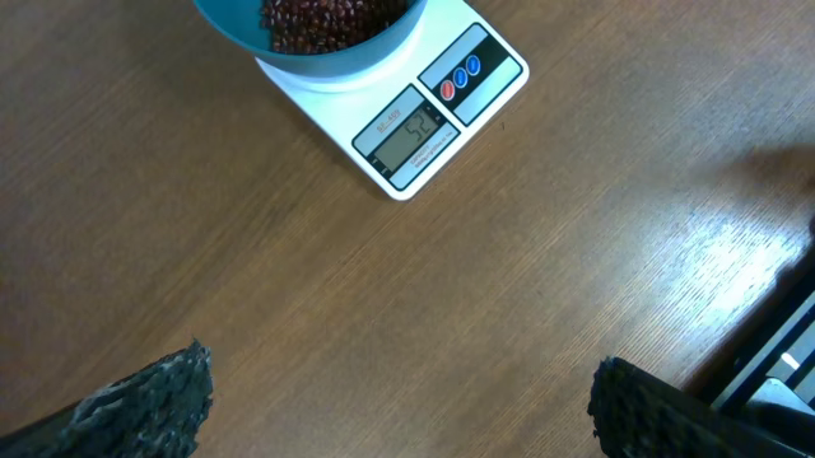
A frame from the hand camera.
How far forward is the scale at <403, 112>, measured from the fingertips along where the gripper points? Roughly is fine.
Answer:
~0.26 meters
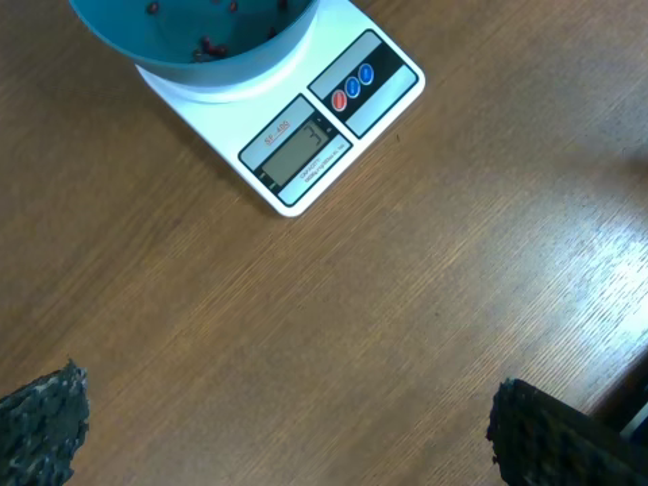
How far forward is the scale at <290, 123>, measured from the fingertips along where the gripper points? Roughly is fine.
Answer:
~0.26 meters
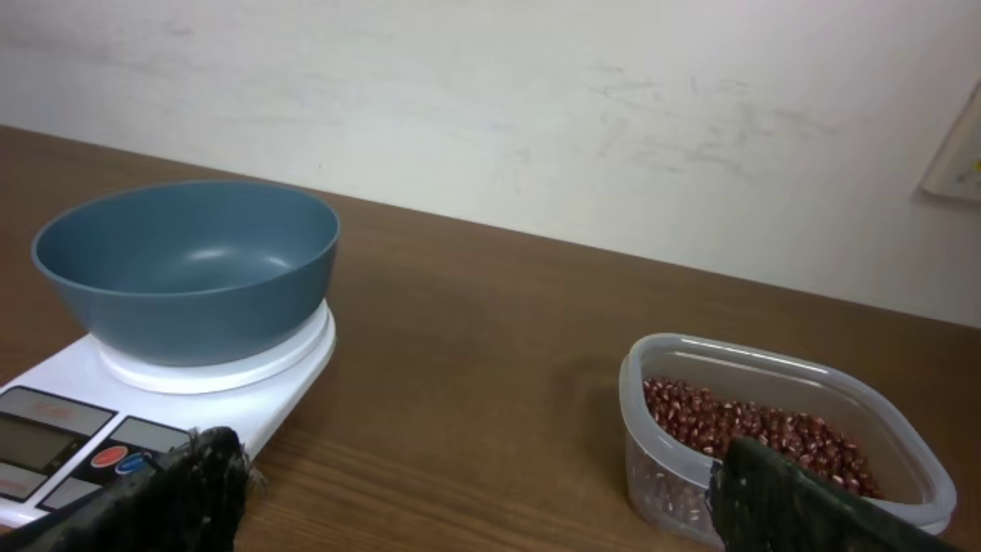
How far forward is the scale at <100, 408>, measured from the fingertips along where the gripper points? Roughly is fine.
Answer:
~0.15 meters
